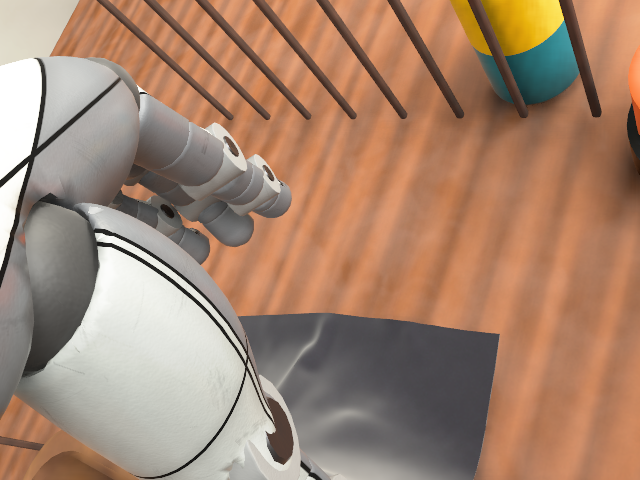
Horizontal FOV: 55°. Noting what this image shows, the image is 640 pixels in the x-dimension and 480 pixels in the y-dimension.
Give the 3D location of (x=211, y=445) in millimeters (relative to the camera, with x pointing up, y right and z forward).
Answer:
(-33, -17, 99)

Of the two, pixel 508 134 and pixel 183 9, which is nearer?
pixel 508 134

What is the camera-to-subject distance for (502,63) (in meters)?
0.409

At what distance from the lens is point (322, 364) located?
18.03 inches

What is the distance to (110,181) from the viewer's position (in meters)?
0.108

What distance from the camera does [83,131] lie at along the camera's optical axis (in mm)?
100

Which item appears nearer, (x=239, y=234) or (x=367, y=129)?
(x=239, y=234)

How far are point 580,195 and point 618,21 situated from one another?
0.482ft

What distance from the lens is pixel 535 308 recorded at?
0.402 meters

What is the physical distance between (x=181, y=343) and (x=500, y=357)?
0.346 meters

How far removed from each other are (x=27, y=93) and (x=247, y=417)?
2.49 inches

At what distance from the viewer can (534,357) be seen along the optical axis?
0.390 m

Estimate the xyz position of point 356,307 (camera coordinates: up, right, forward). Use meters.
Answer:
(-0.052, 0.028, 0.473)

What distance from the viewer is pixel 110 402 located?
0.086 meters

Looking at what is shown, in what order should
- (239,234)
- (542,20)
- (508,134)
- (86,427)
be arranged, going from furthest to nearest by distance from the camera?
(508,134)
(542,20)
(239,234)
(86,427)

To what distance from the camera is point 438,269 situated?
45.0 cm

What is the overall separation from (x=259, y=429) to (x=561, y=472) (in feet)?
1.008

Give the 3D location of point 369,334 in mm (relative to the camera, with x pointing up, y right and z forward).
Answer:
(-70, 37, 456)

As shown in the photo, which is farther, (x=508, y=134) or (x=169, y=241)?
(x=508, y=134)

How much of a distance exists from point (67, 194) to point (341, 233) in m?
0.424

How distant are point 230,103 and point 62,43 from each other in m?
0.436

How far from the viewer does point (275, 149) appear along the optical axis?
59.4cm

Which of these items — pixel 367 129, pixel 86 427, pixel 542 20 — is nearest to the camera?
pixel 86 427
